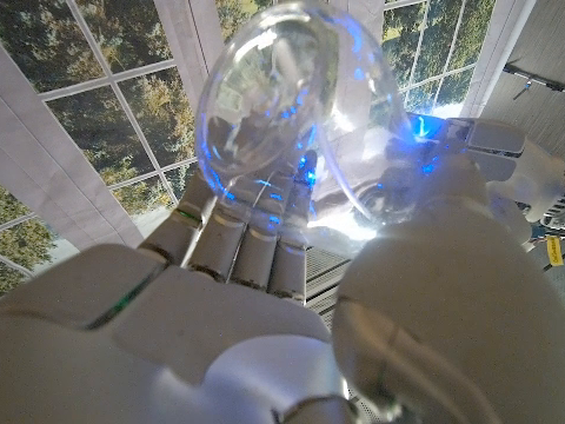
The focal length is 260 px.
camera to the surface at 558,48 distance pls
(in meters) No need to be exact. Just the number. 1.44
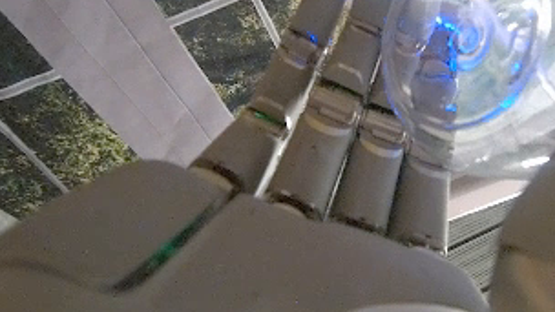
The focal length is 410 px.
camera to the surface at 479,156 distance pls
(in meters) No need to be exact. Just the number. 0.11
